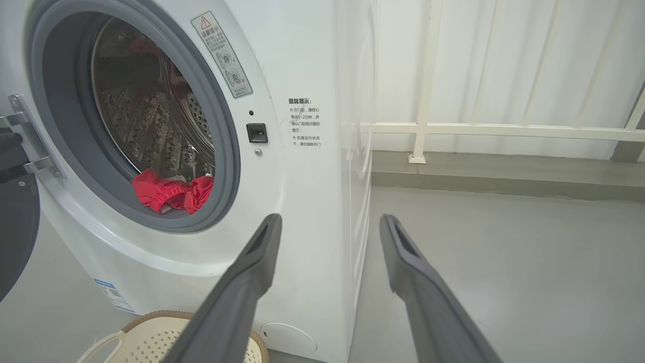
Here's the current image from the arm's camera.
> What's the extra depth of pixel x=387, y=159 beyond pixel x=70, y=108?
850 mm
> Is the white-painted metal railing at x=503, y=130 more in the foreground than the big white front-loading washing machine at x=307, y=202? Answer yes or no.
no
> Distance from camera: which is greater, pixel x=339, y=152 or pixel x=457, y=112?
pixel x=457, y=112
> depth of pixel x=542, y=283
632 mm
